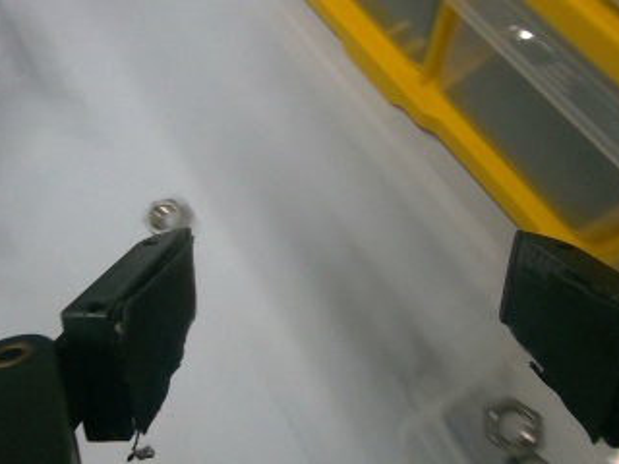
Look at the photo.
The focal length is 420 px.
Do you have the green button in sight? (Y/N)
N.
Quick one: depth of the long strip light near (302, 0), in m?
I can't answer that: there isn't a long strip light in the photo.
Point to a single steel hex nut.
(167, 211)
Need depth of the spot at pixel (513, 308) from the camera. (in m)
I'd say 0.090 m.
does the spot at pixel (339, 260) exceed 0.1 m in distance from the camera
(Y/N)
Y.
